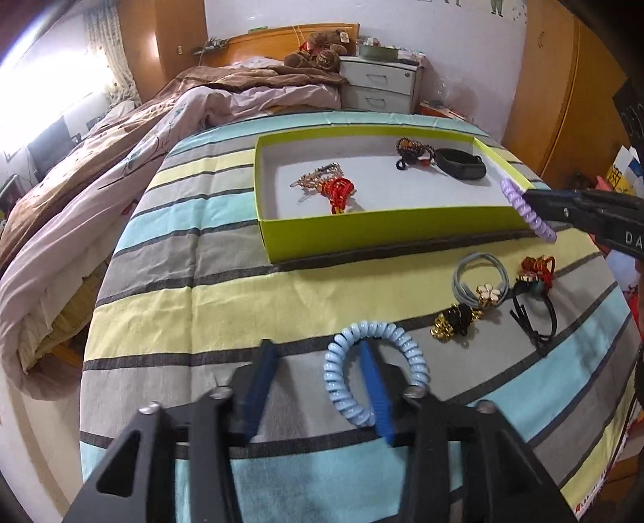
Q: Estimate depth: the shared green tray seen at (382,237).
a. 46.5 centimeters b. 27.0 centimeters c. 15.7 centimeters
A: c
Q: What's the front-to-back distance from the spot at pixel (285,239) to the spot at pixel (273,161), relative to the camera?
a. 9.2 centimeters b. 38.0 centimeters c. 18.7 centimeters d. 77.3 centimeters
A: a
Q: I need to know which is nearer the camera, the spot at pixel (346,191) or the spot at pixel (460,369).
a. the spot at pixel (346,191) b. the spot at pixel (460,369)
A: b
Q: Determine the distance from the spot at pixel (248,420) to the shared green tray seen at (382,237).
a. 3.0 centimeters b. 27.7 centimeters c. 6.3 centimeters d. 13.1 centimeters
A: d
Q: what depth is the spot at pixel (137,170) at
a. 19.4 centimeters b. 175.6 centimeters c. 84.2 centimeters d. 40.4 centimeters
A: d
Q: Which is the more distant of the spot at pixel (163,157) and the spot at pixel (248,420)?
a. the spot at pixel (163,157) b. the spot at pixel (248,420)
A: a
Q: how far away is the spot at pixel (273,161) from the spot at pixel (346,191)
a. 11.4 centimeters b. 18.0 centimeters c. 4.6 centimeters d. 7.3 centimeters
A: a
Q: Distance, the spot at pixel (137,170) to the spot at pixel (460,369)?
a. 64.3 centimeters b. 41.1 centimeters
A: a
